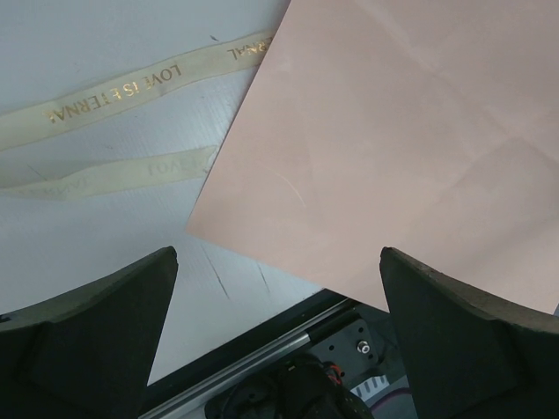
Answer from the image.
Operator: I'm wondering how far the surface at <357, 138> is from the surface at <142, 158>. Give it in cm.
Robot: 21.0 centimeters
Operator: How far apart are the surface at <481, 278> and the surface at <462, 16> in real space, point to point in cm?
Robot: 31.9 centimeters
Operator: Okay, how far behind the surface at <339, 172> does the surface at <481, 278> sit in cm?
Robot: 9.3 centimeters
